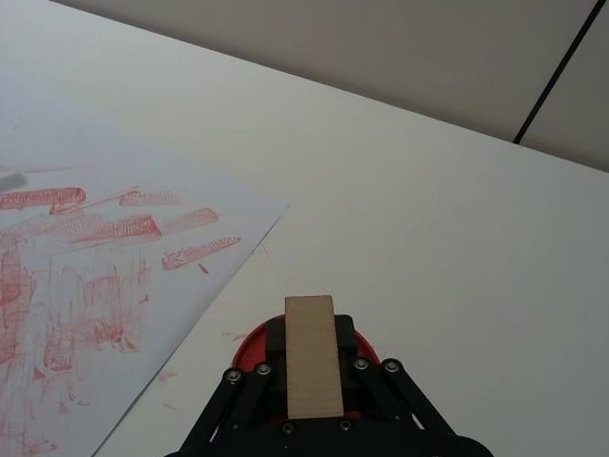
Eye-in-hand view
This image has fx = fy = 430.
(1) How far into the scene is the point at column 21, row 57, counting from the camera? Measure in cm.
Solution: Somewhere near 30.8 centimetres.
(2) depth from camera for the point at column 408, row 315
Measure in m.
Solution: The point at column 408, row 315 sits about 0.214 metres away.
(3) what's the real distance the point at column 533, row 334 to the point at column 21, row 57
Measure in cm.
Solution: It's about 38.4 centimetres.
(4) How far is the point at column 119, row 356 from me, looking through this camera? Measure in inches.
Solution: Roughly 7.0 inches.
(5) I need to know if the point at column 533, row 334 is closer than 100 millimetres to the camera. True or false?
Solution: false
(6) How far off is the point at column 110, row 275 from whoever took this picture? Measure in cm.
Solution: About 20.1 centimetres from the camera.
